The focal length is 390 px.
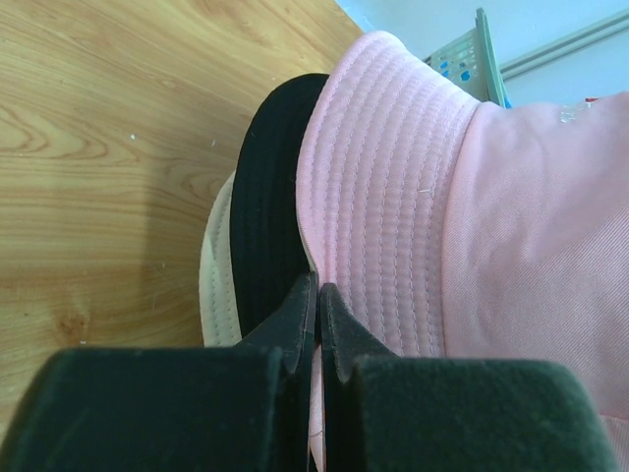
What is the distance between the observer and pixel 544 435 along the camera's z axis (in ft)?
0.100

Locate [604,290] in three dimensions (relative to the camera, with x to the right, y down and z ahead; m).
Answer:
(0.086, 0.015, 0.114)

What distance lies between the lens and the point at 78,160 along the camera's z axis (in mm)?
196

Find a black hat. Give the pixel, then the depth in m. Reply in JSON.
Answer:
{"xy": [270, 215], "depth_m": 0.162}

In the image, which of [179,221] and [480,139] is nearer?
[480,139]

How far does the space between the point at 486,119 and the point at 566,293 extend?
0.252 ft

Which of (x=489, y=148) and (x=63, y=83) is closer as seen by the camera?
(x=489, y=148)

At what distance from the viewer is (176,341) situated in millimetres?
218

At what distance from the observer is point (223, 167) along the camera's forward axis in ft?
0.930

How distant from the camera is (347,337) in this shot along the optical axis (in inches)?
3.49

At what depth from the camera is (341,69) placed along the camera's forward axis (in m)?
0.160

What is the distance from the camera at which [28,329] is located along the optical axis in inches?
6.38

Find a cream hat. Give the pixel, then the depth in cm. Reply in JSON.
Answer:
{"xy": [218, 284], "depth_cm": 16.3}

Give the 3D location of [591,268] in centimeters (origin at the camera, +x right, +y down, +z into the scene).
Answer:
(8.3, 0.9, 11.6)

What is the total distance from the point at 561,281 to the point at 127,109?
23.8 centimetres

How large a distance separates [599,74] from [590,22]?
0.100 meters

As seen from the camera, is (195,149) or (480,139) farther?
(195,149)

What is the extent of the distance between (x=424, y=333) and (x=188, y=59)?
10.09 inches

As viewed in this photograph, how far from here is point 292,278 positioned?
0.506 ft
